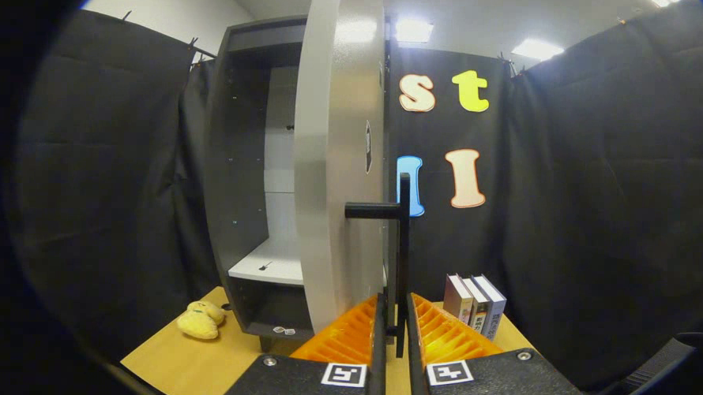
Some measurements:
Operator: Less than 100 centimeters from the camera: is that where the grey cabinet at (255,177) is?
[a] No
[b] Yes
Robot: [b]
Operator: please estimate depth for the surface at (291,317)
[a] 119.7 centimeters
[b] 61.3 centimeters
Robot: [b]
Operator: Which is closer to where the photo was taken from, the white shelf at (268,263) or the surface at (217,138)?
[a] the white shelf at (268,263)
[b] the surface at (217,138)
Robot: [b]
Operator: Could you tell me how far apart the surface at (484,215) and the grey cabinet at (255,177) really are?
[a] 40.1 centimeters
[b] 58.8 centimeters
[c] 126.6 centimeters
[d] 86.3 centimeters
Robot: [d]
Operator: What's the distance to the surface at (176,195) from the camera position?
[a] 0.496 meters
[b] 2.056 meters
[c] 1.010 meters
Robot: [c]
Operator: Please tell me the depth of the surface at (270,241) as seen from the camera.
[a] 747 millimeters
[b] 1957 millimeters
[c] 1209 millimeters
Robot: [a]
